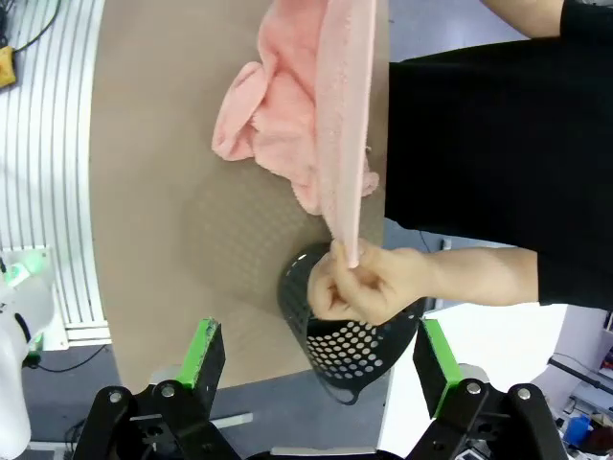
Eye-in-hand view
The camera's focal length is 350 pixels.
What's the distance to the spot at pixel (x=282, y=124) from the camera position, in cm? 57.3 cm
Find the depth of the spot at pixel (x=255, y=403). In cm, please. 183.2 cm
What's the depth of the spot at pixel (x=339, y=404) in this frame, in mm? 2095 mm
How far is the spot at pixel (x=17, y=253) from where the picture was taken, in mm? 570 mm
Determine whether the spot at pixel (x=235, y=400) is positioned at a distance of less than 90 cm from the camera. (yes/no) No
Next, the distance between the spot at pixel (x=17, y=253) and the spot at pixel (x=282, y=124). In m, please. 0.634 m
